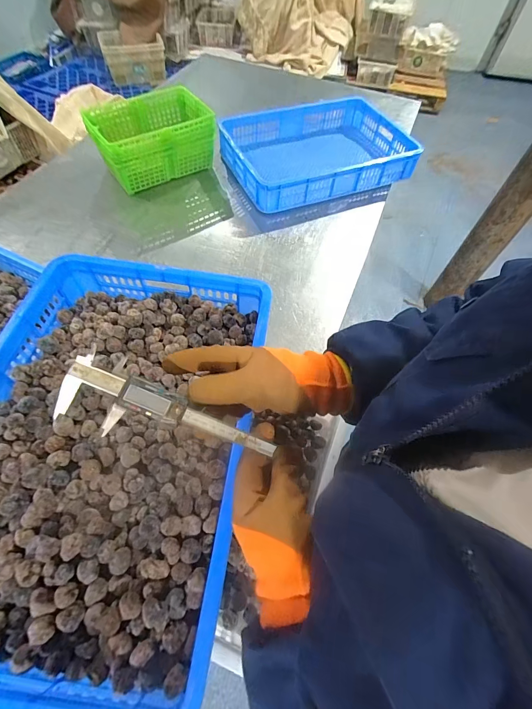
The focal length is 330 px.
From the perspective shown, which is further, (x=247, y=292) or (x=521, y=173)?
(x=521, y=173)

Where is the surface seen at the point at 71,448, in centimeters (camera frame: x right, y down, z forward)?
(-29.0, 14.0, 48.9)

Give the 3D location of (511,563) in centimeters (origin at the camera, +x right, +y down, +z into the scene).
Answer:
(9.0, 7.6, 12.0)

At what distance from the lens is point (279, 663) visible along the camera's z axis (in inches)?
9.46

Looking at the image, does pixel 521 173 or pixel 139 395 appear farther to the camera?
pixel 521 173

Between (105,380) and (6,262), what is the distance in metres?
0.69

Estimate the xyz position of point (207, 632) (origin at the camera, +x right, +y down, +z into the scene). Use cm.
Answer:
(-6.0, 28.7, 33.9)

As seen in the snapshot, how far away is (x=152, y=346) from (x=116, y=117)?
33.22 inches

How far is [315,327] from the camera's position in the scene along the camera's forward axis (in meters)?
0.81

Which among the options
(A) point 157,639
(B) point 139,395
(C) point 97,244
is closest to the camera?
(B) point 139,395

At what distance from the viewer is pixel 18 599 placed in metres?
0.38

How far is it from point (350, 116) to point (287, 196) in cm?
53.3

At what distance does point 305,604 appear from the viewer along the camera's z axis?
26.6 cm

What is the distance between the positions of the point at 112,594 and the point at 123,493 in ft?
0.37

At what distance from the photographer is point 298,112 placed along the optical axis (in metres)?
1.14

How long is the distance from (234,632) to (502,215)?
1.61m

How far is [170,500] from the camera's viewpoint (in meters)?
0.46

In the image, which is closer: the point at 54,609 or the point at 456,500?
the point at 456,500

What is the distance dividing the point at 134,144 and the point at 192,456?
2.910ft

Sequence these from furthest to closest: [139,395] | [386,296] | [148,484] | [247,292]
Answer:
[386,296] → [247,292] → [148,484] → [139,395]

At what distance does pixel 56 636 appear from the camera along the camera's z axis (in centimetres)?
36.6

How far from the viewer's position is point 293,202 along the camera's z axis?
1.00 meters

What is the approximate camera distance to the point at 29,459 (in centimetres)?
46.1
